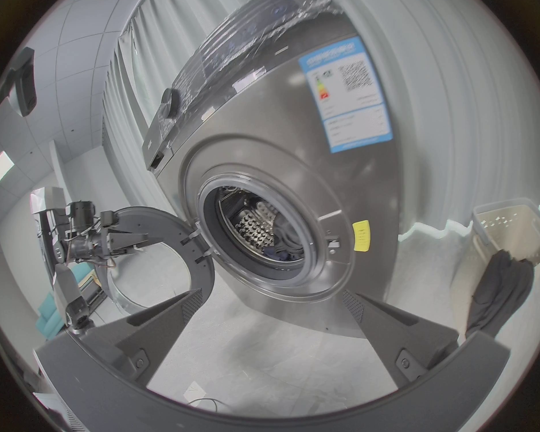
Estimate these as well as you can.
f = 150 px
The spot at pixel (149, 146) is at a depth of 32.2 cm.
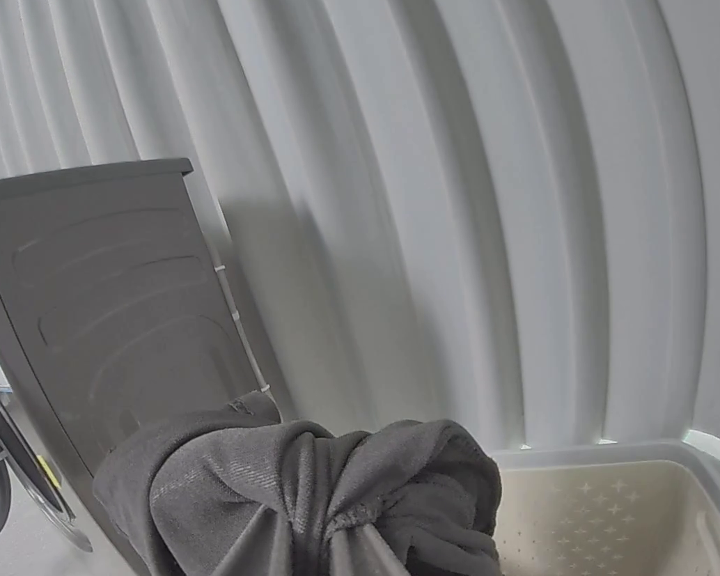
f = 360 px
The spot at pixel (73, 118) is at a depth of 86.0 cm.
